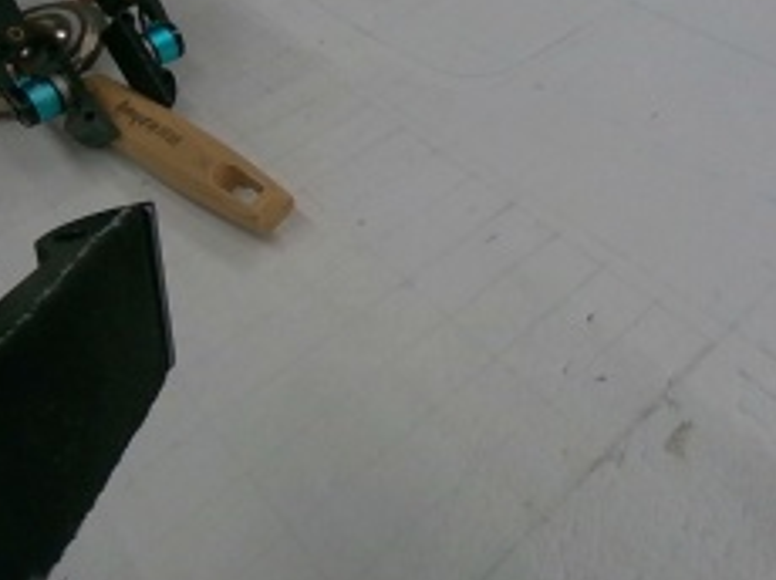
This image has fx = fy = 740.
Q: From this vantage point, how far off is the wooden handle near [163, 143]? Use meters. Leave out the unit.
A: 0.262
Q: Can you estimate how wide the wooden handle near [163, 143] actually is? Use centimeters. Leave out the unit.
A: 2.1
